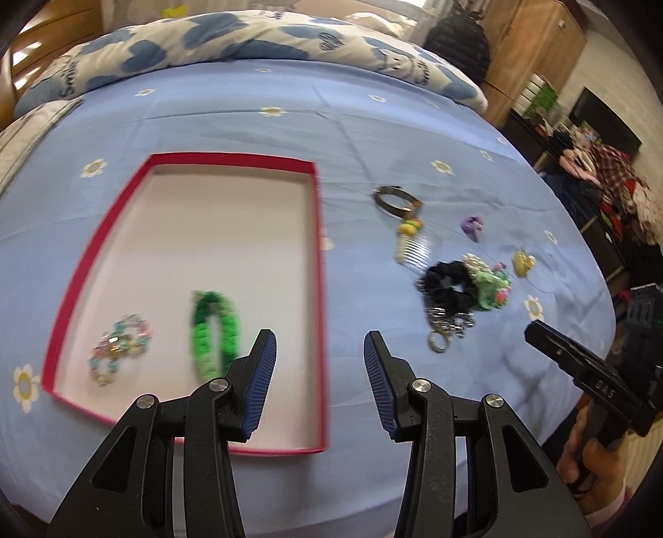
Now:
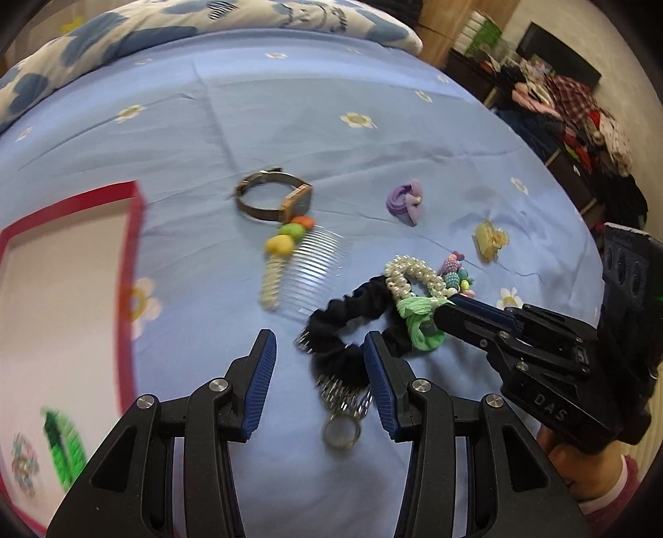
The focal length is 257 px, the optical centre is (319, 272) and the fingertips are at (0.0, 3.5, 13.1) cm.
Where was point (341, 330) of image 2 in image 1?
[442, 280]
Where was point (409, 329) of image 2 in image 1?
[479, 290]
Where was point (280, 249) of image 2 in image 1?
[409, 231]
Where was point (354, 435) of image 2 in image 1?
[445, 346]
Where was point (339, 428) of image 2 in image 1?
[438, 339]
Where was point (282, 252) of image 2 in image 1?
[410, 233]
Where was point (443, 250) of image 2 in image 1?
[493, 261]
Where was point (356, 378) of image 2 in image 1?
[450, 308]
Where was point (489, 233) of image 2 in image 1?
[522, 258]
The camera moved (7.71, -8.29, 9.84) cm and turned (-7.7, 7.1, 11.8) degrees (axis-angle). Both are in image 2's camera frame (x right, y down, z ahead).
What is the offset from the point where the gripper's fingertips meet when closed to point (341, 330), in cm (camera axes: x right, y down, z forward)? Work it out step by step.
Same point in image 1: (442, 280)
Lens distortion: small
Without the rotation = (442, 280) rotated by (7.7, -7.1, -11.8) degrees = (402, 225)
Parallax in y = 225 − 330 = -105 px
Pixels from centre = 225 − 272 = -47 px
Depth = (focal length × move down − pixels from centre × move ahead) ÷ parallax = (257 × (-8.29) − (-47) × 9.84) ÷ (-105) = (-2130.53 − (-462.48)) ÷ (-105) = -1668.05 ÷ (-105) = 15.9 cm
Right of the camera = (x − centre x) × depth ÷ focal length = (341 − 319) × 15.9 ÷ 257 = 1.4 cm
Down from the camera = (y − centre y) × depth ÷ focal length = (330 − 272) × 15.9 ÷ 257 = 3.6 cm
From the fingertips = (right, down, depth) − fingertips = (1.4, 3.6, 15.9) − (0.0, 3.5, 13.1) = (1.4, 0.1, 2.8) cm
Would the fingertips close on that exact spot? no
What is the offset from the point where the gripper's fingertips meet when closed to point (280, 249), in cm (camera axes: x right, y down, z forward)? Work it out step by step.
Same point in image 1: (409, 231)
Lens distortion: small
Without the rotation = (409, 231) rotated by (7.7, -7.1, -11.8) degrees = (364, 182)
Parallax in x = 364 − 280 = 84 px
Pixels from centre = 364 − 319 = 45 px
Depth = (focal length × move right − pixels from centre × move ahead) ÷ parallax = (257 × 7.71 − 45 × 9.84) ÷ 84 = (1981.47 − 442.8) ÷ 84 = 1538.67 ÷ 84 = 18.3 cm
Right of the camera = (x − centre x) × depth ÷ focal length = (280 − 319) × 18.3 ÷ 257 = -2.8 cm
Down from the camera = (y − centre y) × depth ÷ focal length = (249 − 272) × 18.3 ÷ 257 = -1.6 cm
From the fingertips = (right, down, depth) − fingertips = (-2.8, -1.6, 18.3) − (0.0, 3.5, 13.1) = (-2.8, -5.1, 5.2) cm
Would the fingertips close on that exact spot? no
